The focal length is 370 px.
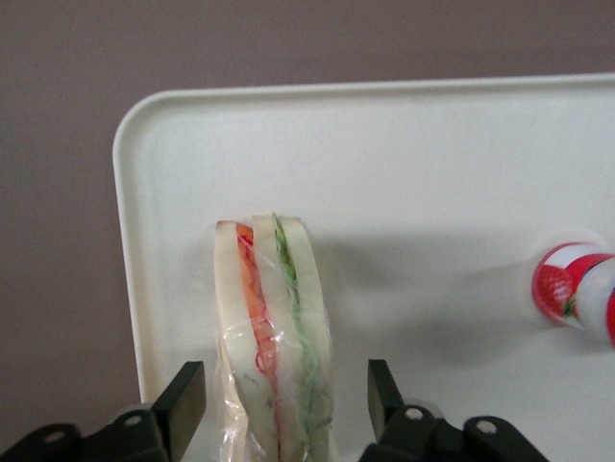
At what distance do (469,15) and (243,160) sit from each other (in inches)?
5.79

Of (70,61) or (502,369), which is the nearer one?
(70,61)

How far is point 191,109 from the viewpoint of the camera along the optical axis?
201mm

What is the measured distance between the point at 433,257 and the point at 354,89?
105mm

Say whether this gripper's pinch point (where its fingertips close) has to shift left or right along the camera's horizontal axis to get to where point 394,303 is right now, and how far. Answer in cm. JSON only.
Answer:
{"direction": "right", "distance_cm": 6.1}

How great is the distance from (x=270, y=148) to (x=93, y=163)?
98mm

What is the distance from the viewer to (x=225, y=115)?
0.202 meters

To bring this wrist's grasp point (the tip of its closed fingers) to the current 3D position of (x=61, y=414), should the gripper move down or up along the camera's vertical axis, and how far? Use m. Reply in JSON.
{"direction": "down", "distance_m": 0.053}

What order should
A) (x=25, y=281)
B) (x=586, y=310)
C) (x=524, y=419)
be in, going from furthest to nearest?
(x=524, y=419)
(x=25, y=281)
(x=586, y=310)

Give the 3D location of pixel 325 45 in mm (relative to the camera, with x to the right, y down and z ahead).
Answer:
(8, -104, 202)

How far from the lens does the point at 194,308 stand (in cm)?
21.2

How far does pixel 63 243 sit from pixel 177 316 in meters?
0.076

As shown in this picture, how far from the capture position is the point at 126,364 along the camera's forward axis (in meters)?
0.218

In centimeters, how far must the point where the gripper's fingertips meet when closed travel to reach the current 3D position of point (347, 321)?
6.4

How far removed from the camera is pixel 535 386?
0.229m

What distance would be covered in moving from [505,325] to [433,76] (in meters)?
0.152

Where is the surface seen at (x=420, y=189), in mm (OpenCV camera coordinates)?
(62, -27, 211)

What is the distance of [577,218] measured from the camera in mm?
217

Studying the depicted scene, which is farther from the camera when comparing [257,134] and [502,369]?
[502,369]

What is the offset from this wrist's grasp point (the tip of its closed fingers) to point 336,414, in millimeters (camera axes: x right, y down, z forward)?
(28, 55, 61)

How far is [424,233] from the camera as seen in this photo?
0.702 ft

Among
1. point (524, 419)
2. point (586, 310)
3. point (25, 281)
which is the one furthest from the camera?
point (524, 419)

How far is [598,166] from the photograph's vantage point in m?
0.213

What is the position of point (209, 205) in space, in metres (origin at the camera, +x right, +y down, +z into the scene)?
(-0.056, -0.017, 0.206)

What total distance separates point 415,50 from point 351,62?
0.119 ft

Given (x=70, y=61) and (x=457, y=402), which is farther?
(x=457, y=402)

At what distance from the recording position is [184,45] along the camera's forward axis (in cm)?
19.9
